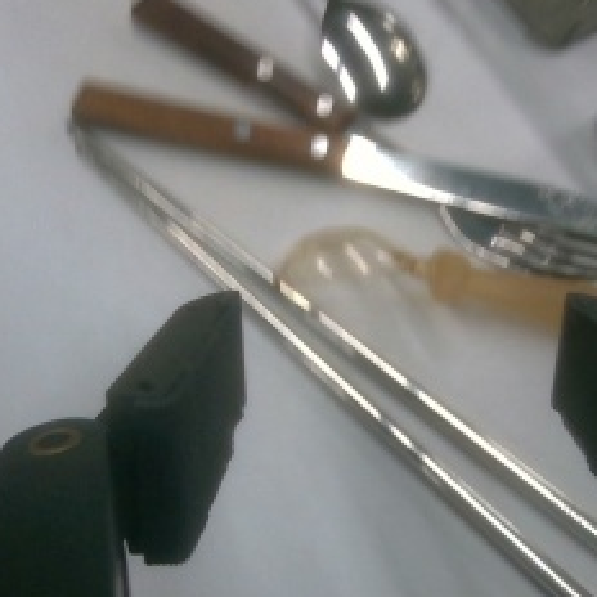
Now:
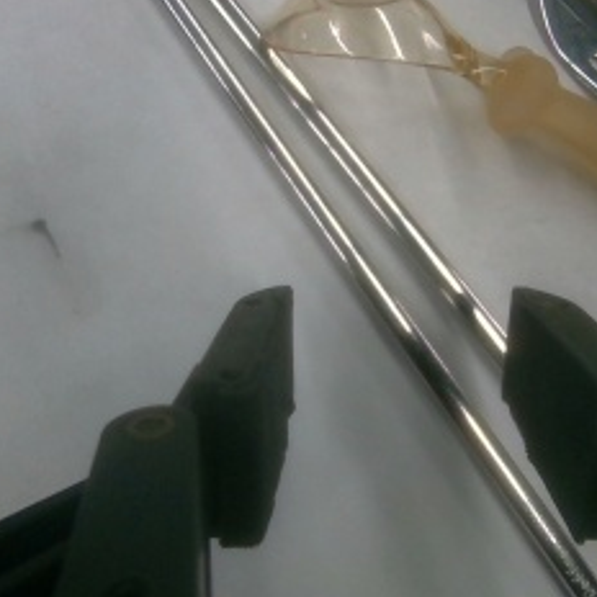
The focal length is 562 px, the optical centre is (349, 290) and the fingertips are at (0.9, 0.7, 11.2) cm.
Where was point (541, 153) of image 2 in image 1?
[476, 310]
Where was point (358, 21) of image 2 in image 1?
[334, 256]
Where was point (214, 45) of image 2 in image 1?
[242, 285]
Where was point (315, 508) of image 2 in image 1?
out of view
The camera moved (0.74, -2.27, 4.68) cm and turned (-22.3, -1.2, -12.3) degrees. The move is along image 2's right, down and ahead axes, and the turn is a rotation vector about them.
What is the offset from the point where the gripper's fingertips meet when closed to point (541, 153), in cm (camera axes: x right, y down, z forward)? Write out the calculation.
Same point in image 1: (476, 310)
Lens distortion: small
Corrected for the turn = (476, 310) rotated by (22.3, 1.2, 12.3) degrees = (513, 115)
Shift in y = 115 - 153 = -38 px
Pixels from centre = 115 - 290 = -175 px
Depth = (focal length * move down - pixels from centre * move ahead) / shift = (562 * (-2.27) - (-175) * 4.68) / (-38) = (-1275.74 - (-819)) / (-38) = -456.74 / (-38) = 12.0 cm
Right of the camera = (x - centre x) * depth / focal length = (541 - 349) * 12.0 / 562 = 4.1 cm
Down from the camera = (y - centre y) * depth / focal length = (153 - 290) * 12.0 / 562 = -2.9 cm
From the fingertips = (right, down, depth) - fingertips = (4.1, -2.9, 12.0) - (0.9, 0.7, 11.2) = (3.2, -3.6, 0.8) cm
Is that point where the fingertips would close? no
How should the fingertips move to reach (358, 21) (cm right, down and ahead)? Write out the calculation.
Same point in image 1: (334, 256)
Lens distortion: small
Corrected for the turn = (334, 256) rotated by (22.3, 1.2, 12.3) degrees = (379, 19)
Shift in x = 379 - 358 = 21 px
Pixels from centre = 379 - 349 = 30 px
Depth = (focal length * move right - pixels from centre * move ahead) / shift = (562 * 0.74 - 30 * 4.68) / 21 = (415.88 - 140.4) / 21 = 275.48 / 21 = 13.1 cm
Right of the camera = (x - centre x) * depth / focal length = (358 - 349) * 13.1 / 562 = 0.2 cm
Down from the camera = (y - centre y) * depth / focal length = (21 - 290) * 13.1 / 562 = -6.3 cm
From the fingertips = (right, down, depth) - fingertips = (0.2, -6.3, 13.1) - (0.9, 0.7, 11.2) = (-0.7, -7.0, 1.9) cm
Is that point where the fingertips would close? no
